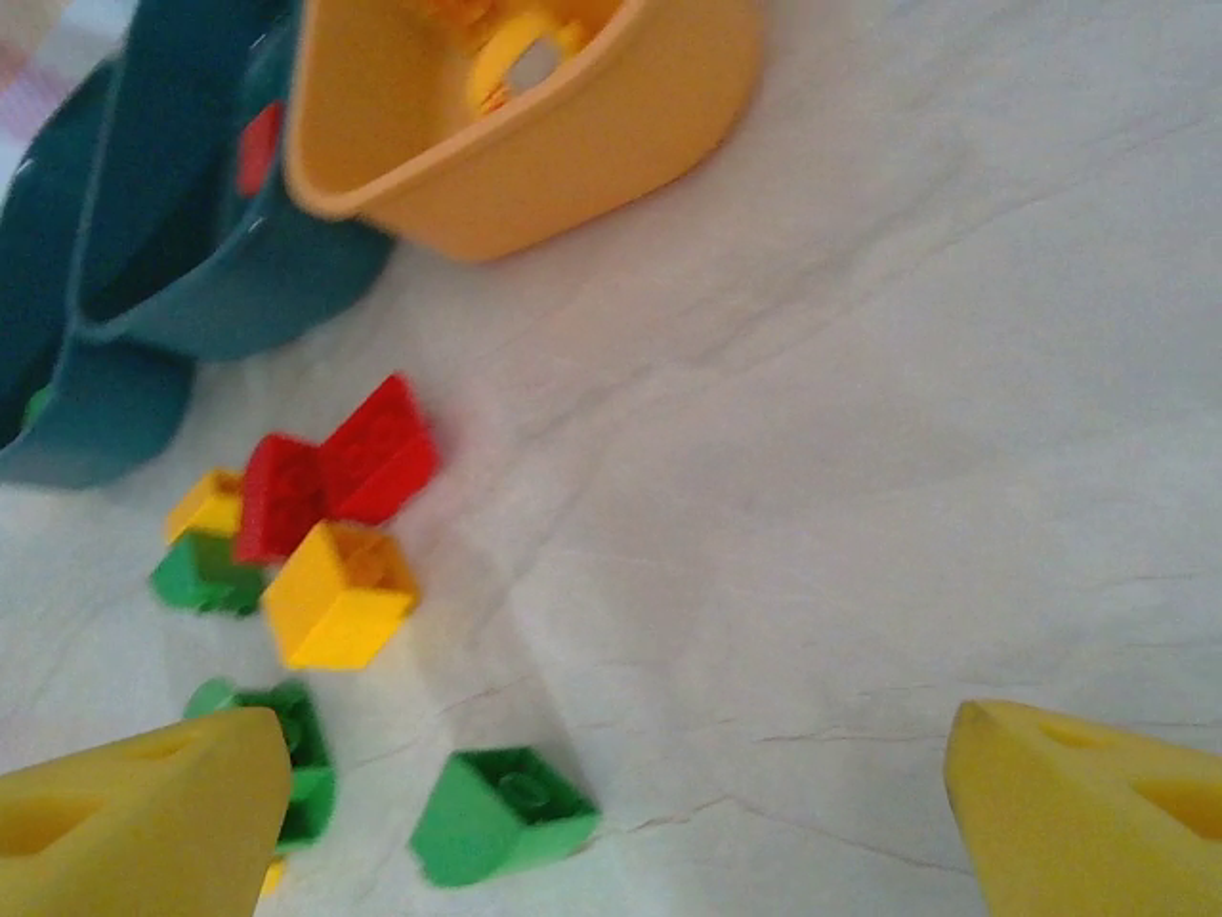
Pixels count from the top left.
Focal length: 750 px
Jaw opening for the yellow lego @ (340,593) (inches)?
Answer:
2.1 in.
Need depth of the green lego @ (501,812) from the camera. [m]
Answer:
0.180 m.
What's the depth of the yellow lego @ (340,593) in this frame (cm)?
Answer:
23.6 cm.
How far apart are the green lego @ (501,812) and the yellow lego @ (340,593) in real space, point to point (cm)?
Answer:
9.2 cm.
